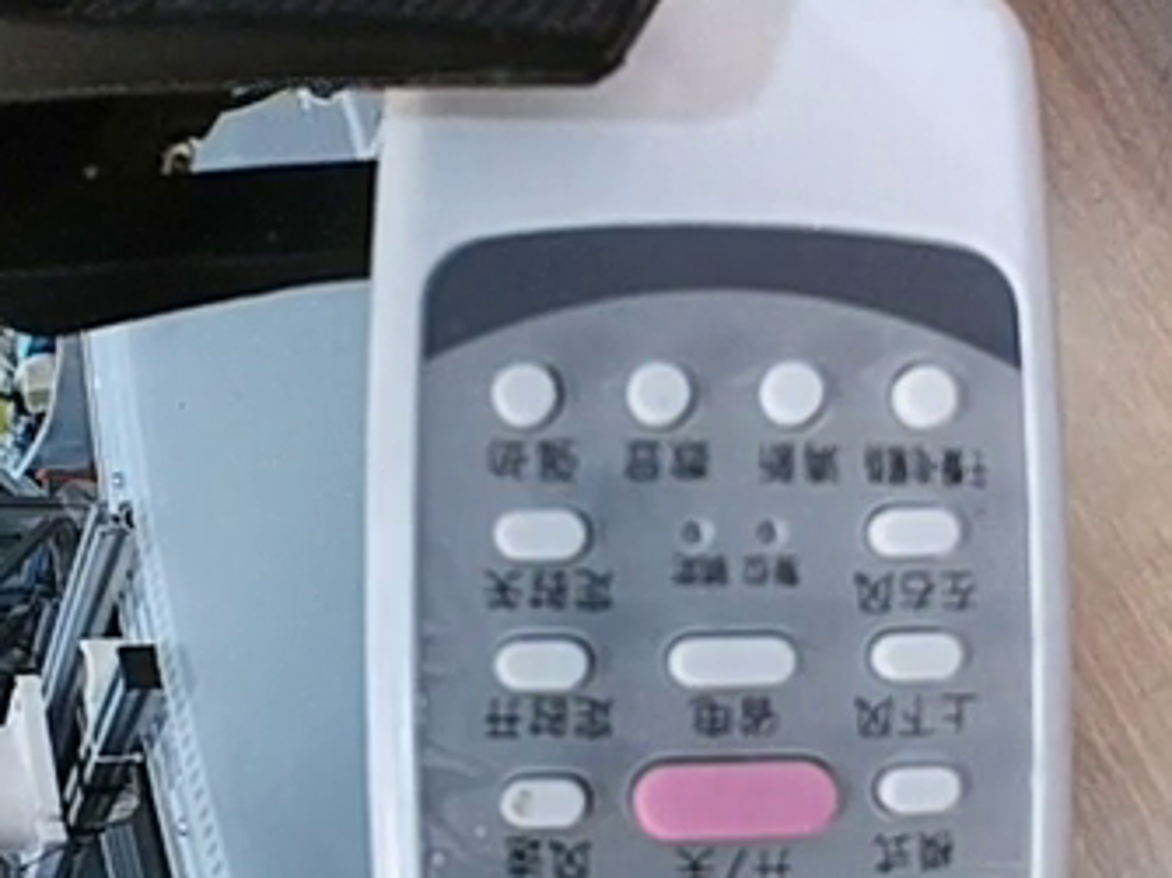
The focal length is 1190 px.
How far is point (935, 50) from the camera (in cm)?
8.8
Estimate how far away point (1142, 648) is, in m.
0.220
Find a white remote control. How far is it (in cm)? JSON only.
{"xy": [722, 596], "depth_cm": 8.2}
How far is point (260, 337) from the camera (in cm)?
54.7
